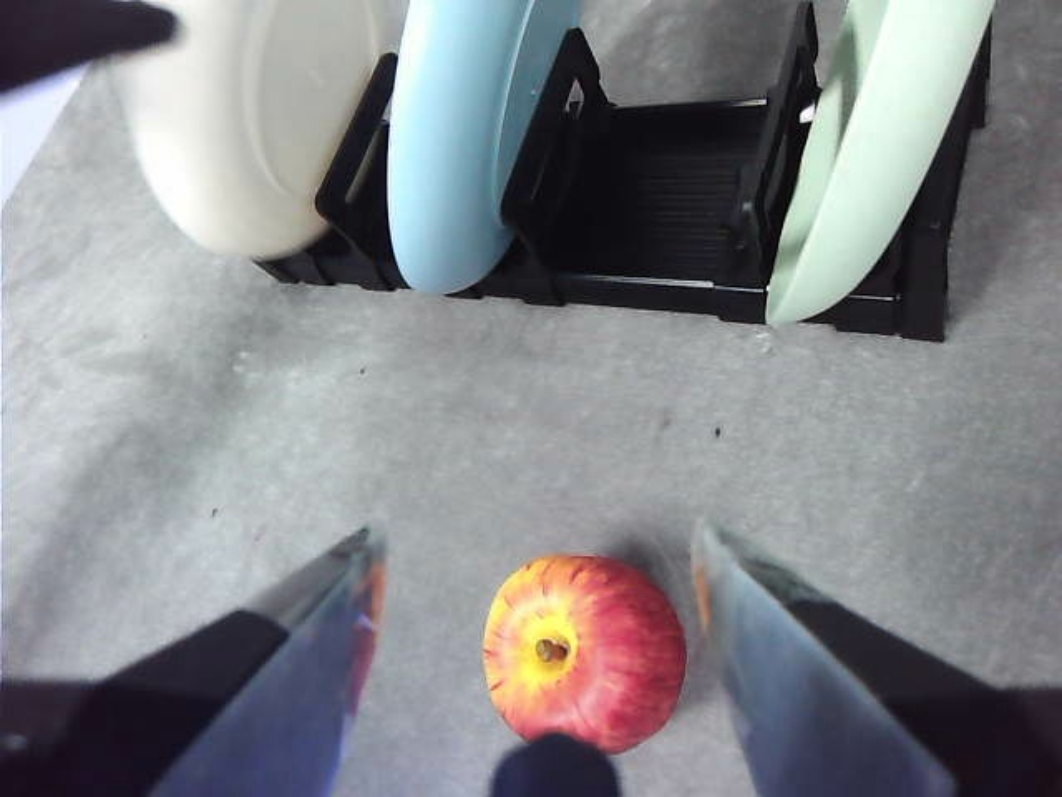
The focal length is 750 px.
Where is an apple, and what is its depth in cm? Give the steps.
Location: (584, 640)
Edge pixels: (484, 634), (684, 668)
Size in the image = √((684 - 484)² + (668 - 634)²) = 203 px
Actual size ≈ 7.2 cm
Depth = focal length · actual size / size in the image = 750 · 7.2 / 203 = 26.6 cm
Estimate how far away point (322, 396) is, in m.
0.44
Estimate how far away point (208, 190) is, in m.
0.35
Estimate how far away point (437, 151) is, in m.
0.26
